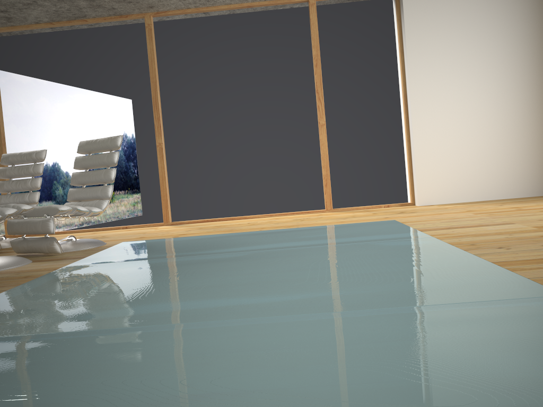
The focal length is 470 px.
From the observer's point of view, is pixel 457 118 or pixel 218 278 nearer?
pixel 218 278

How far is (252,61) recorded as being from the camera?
17.6 feet

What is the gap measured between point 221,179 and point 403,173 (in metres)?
2.09

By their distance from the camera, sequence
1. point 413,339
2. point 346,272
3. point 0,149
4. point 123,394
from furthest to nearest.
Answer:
point 0,149
point 346,272
point 413,339
point 123,394

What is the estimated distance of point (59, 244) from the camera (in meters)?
3.65

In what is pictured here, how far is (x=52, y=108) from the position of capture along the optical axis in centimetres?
547

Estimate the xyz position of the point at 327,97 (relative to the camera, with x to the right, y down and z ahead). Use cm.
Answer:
(64, -104, 535)

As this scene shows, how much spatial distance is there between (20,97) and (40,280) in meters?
3.59

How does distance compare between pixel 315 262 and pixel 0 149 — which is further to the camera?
pixel 0 149

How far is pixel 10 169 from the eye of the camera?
5.06 meters

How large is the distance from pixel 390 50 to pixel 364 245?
10.4 feet

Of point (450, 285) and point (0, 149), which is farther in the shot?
point (0, 149)

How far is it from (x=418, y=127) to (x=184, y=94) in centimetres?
267

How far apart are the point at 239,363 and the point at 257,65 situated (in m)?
4.54

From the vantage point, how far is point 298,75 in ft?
17.6

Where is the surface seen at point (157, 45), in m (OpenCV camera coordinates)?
(-1.31, -1.66, 5.40)

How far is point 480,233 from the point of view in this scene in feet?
9.87

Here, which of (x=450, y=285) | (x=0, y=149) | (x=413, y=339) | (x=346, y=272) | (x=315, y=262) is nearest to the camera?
(x=413, y=339)

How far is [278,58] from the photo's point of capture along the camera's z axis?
536 centimetres

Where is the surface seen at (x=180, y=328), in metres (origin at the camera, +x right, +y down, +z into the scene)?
(-0.30, 0.47, 1.57)

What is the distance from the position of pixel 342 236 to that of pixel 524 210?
70.4 inches

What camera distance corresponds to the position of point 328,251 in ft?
9.25

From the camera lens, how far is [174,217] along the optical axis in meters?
5.47
